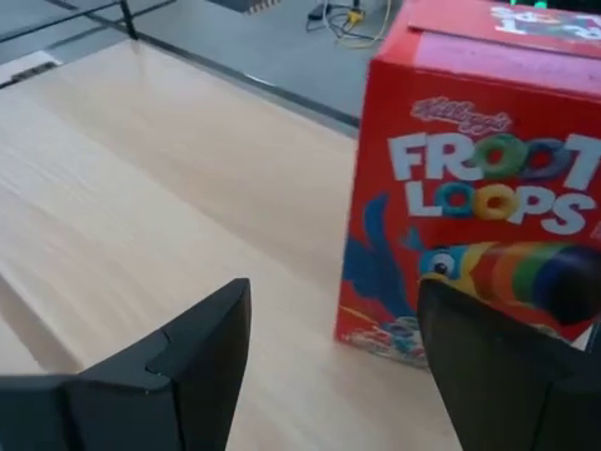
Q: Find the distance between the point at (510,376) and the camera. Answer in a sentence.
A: The z-distance from the camera to the point at (510,376) is 6.7 cm.
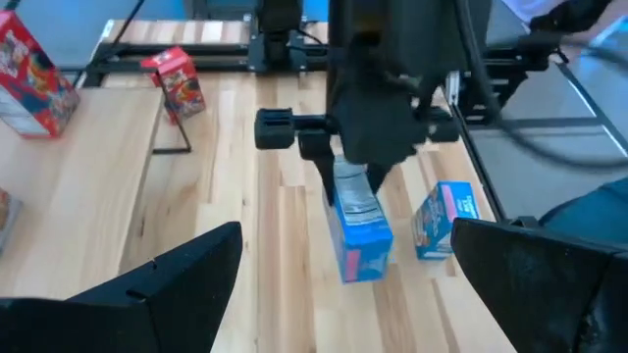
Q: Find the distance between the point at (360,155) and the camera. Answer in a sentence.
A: The z-distance from the camera to the point at (360,155) is 24.4 cm.
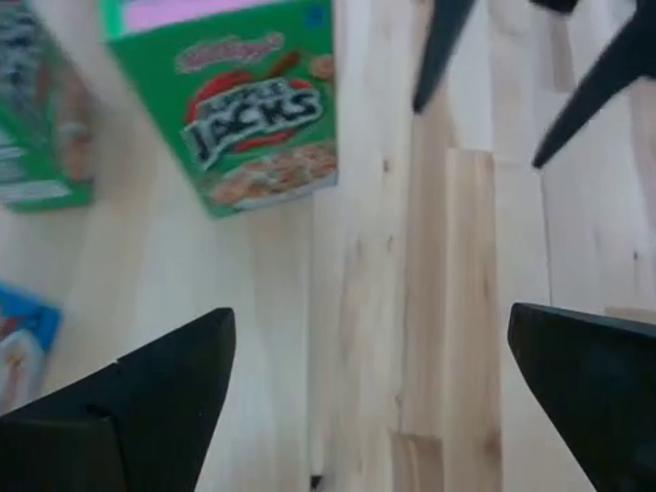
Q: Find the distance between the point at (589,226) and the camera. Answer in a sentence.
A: The z-distance from the camera to the point at (589,226) is 39.9 cm.
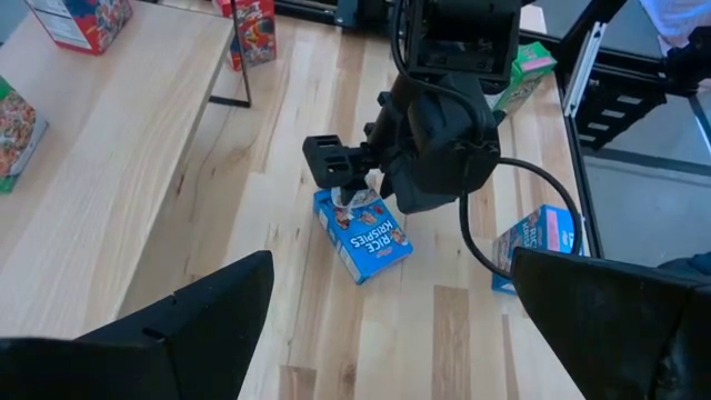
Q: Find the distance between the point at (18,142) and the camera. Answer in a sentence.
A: The z-distance from the camera to the point at (18,142) is 28.5 cm.
